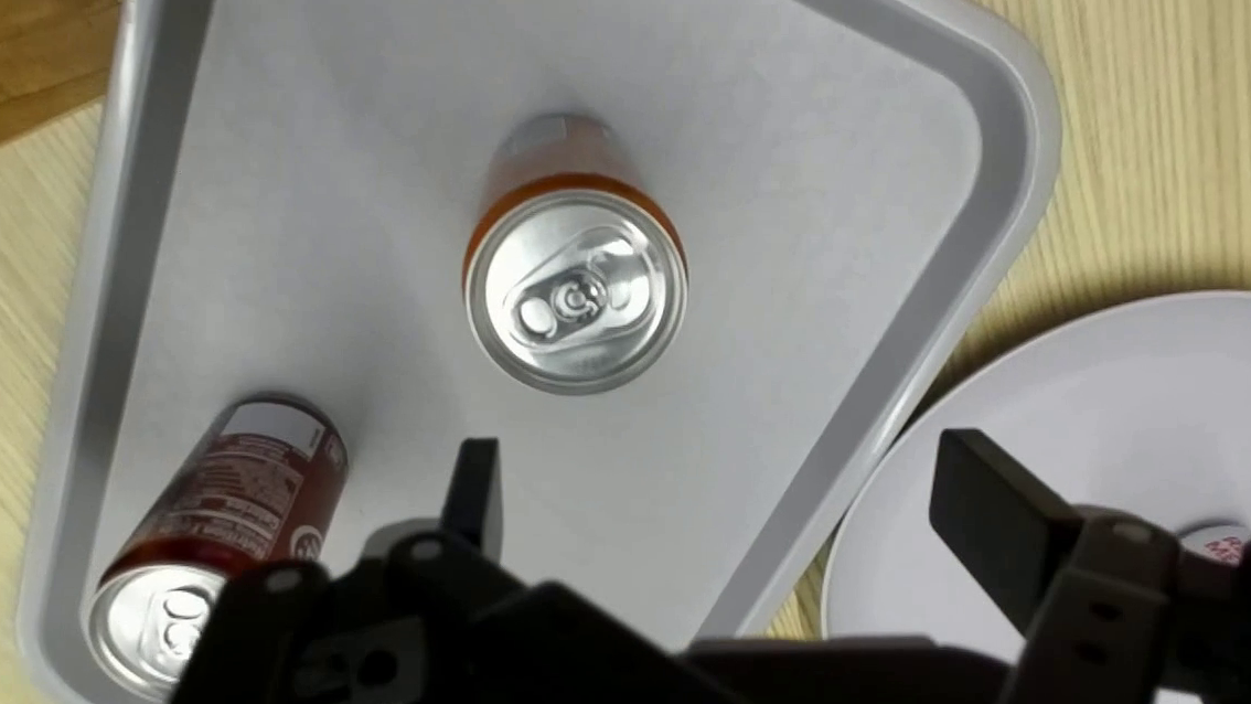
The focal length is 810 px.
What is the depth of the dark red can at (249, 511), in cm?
26.8
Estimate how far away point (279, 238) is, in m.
0.292
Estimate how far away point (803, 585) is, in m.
0.373
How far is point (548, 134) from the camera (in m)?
0.248
